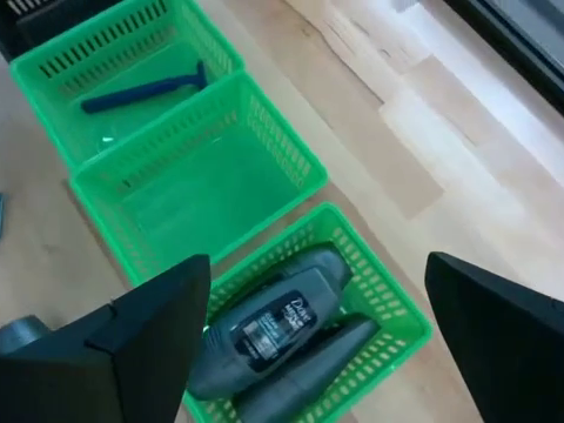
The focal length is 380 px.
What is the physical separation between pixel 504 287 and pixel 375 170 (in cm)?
25.8

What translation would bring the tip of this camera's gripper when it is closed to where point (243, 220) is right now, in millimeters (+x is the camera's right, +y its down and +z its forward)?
(-44, -11, 206)

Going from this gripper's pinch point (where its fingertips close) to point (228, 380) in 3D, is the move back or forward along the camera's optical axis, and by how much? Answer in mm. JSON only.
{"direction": "forward", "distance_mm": 119}

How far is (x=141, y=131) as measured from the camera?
277 mm

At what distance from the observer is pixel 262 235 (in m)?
0.31

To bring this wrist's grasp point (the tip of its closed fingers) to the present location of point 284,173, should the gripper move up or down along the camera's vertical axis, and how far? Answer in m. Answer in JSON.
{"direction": "up", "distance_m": 0.051}

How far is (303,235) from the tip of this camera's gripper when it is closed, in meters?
0.17

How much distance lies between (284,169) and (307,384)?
6.52 inches

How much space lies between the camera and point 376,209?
0.32 m

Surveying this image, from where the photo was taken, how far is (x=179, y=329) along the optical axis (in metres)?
0.08

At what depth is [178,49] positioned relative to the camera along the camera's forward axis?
0.36 meters

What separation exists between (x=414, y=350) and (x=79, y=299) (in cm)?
25.0

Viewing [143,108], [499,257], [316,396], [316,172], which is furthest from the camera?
[143,108]

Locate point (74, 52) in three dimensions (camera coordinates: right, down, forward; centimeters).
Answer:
(-16.9, -13.0, 31.5)

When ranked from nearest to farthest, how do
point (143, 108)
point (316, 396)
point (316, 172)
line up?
point (316, 396) → point (316, 172) → point (143, 108)

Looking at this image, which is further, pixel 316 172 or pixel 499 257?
pixel 499 257

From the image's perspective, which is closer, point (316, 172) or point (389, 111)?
point (316, 172)

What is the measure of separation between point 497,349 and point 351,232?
183mm

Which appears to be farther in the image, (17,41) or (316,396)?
(17,41)

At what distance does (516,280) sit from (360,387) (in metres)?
0.17

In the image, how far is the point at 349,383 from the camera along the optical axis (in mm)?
249

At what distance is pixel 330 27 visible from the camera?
37.4 centimetres

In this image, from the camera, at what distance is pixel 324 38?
37.0 cm

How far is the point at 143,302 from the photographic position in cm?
7.6

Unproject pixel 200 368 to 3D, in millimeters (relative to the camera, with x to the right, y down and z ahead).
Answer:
(-49, 95, 233)

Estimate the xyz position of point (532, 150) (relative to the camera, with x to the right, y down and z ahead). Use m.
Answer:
(0.224, -0.054, 0.335)

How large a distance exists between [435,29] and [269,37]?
163 millimetres
